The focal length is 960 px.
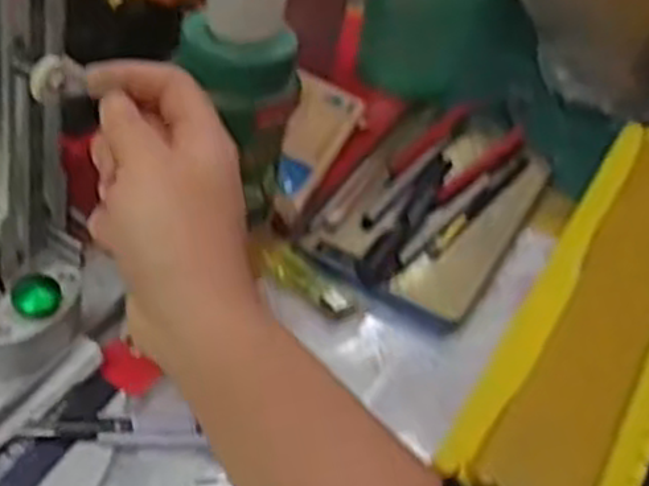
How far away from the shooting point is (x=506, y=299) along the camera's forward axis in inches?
21.86

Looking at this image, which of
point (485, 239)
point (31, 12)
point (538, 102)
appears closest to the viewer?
point (31, 12)

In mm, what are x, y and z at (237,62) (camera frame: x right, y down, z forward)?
(-39, -81, 427)

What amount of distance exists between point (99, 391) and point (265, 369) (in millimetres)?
125

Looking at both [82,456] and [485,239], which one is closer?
[82,456]

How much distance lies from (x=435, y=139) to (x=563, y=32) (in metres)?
0.149

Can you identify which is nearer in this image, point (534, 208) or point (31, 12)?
point (31, 12)

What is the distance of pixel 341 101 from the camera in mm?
641

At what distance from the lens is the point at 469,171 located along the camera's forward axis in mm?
632

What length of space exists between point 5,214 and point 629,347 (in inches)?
12.43

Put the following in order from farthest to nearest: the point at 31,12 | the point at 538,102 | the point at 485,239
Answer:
1. the point at 538,102
2. the point at 485,239
3. the point at 31,12

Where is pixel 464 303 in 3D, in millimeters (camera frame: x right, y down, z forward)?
(75, 33, 555)

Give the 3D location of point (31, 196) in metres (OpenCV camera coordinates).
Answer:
(-0.145, -0.023, 0.458)

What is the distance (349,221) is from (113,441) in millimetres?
214

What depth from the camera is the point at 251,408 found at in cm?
35.7

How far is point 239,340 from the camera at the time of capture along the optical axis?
36.3cm

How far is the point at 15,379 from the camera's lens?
428mm

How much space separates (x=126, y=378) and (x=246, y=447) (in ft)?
0.406

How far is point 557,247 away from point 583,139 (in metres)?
0.134

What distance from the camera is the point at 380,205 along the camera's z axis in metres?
0.596

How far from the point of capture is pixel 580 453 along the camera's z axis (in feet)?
1.517

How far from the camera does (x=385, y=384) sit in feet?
1.629
